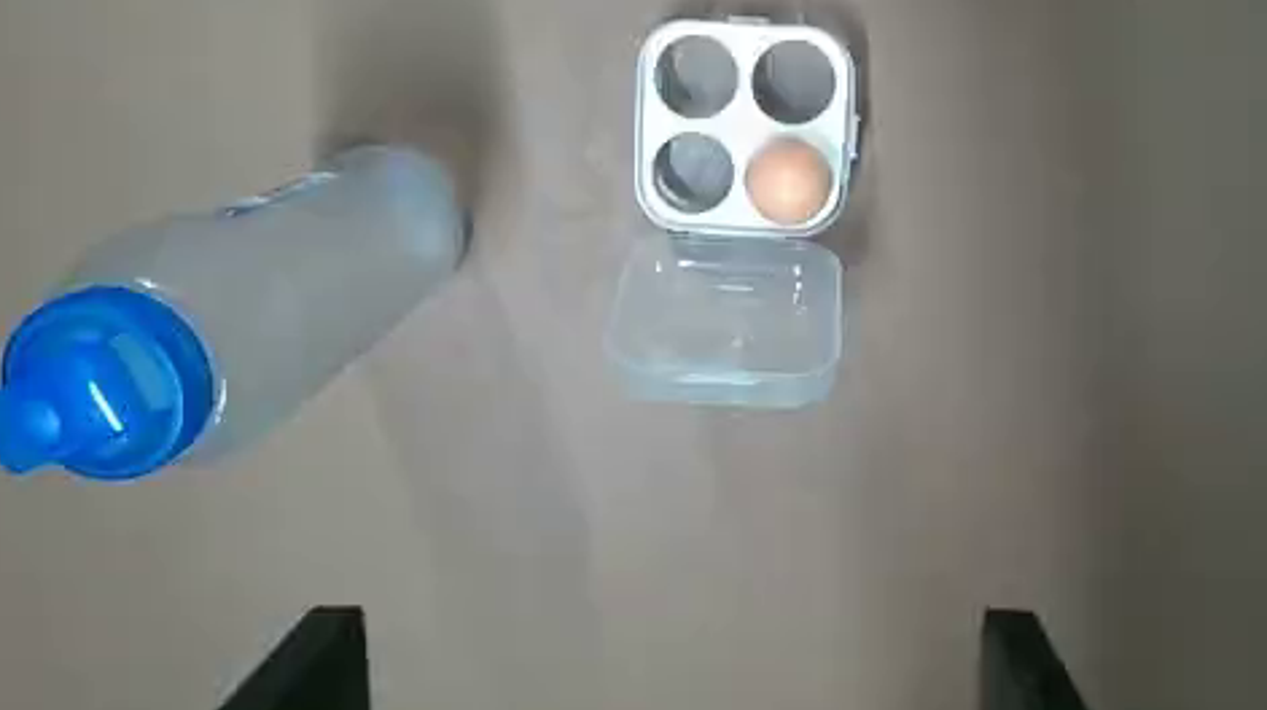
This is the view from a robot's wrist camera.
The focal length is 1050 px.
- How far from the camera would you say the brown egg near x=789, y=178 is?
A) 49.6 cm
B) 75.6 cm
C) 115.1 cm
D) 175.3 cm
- A
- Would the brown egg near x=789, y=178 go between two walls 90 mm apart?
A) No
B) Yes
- B
